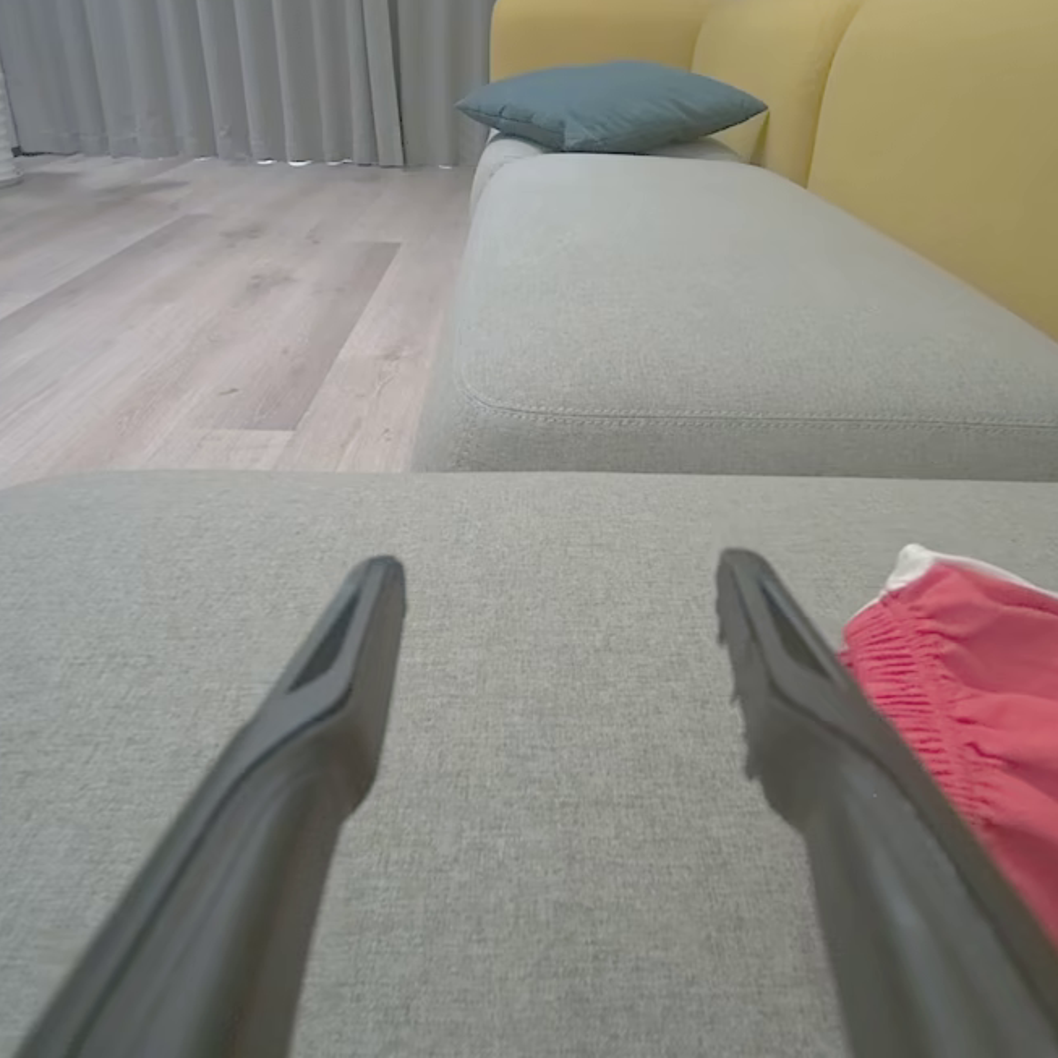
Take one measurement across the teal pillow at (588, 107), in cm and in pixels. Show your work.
Actual size ≈ 65.3 cm
Opposite edges: (457, 107), (765, 107)
Size in the image = 765 - 457 = 308 px
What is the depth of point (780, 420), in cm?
55.6
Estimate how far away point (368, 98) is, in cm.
330.9
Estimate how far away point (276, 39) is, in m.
3.190
